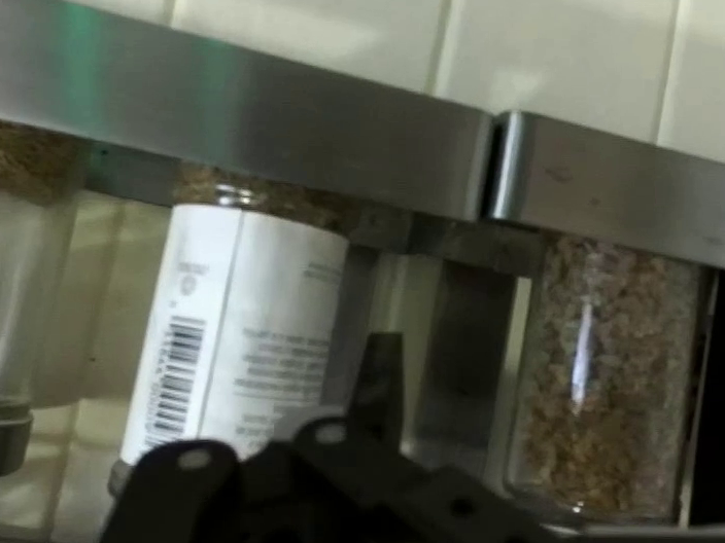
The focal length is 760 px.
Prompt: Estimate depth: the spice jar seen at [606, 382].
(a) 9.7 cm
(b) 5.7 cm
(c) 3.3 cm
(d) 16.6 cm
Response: d

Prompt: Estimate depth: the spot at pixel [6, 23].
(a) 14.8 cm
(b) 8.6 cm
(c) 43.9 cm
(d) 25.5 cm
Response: a

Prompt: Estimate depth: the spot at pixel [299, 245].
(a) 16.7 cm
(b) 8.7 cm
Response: a

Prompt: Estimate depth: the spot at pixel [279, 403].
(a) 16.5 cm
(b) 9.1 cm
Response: a

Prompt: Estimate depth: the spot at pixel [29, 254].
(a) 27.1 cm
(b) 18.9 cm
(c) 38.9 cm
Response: b

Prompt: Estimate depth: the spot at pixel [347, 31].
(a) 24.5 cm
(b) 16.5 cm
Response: a

